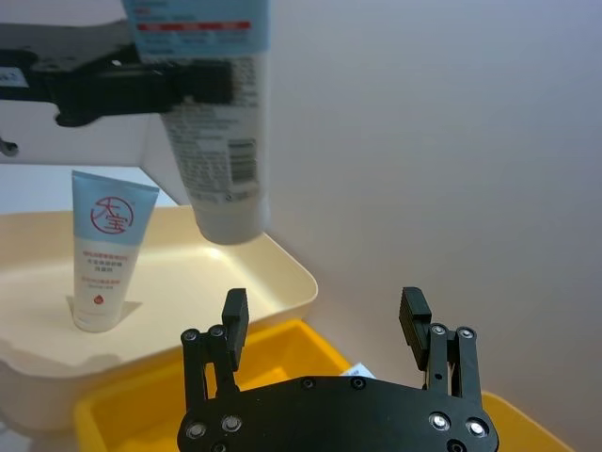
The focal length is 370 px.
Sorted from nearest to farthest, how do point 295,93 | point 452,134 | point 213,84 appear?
point 213,84
point 452,134
point 295,93

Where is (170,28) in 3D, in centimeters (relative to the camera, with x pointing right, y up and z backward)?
(-6.0, 9.0, -16.8)

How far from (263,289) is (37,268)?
0.30 m

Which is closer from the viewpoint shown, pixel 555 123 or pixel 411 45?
pixel 555 123

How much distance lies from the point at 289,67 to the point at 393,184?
0.23 meters

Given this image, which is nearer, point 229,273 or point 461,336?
point 461,336

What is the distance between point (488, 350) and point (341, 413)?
13.29 inches

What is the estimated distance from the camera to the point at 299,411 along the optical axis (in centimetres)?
11.2

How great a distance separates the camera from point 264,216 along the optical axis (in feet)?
0.78

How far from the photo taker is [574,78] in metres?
0.32

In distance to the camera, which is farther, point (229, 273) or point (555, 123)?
point (229, 273)

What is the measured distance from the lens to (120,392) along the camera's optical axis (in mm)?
280

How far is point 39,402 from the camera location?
27.7 cm

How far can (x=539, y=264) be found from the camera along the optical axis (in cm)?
34.8

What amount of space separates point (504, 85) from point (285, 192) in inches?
12.24

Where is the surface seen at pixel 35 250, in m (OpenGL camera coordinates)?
(-0.331, -0.031, -0.453)

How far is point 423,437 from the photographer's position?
0.10 m

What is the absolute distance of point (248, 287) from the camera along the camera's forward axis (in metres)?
0.57

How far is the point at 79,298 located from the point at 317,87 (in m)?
0.39

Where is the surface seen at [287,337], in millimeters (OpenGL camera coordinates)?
(-18, -127, -422)

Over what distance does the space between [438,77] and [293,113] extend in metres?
0.21

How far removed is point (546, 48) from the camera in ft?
1.07

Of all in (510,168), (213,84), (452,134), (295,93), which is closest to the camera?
(213,84)
